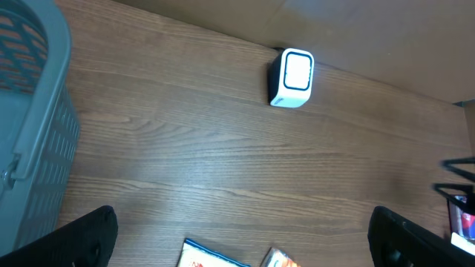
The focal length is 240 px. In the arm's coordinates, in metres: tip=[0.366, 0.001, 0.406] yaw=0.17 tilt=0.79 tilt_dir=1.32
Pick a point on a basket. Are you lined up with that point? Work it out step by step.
Basket: pixel (38, 117)
Spot straight below the gripper: (158, 199)
Gap right in the image ≈ -0.122 m
Gap up in the image ≈ 0.072 m
Image right, in the arm's axes = (cos(yaw), sin(yaw)) = (cos(0.17), sin(0.17)) = (0.986, 0.169)
Image up, in the arm's axes = (-sin(yaw), cos(yaw)) = (-0.169, 0.986)
Move = gap right × image right + gap up × image up = -0.122 × (0.986, 0.169) + 0.072 × (-0.169, 0.986) = (-0.132, 0.050) m
Target = tip + move = (0.366, 0.001) + (-0.132, 0.050) = (0.234, 0.051) m
Distance to move = √((-0.132)² + 0.050²) = 0.141 m
Lined up (within 0.02 m)? 0.141 ≥ 0.02, so no
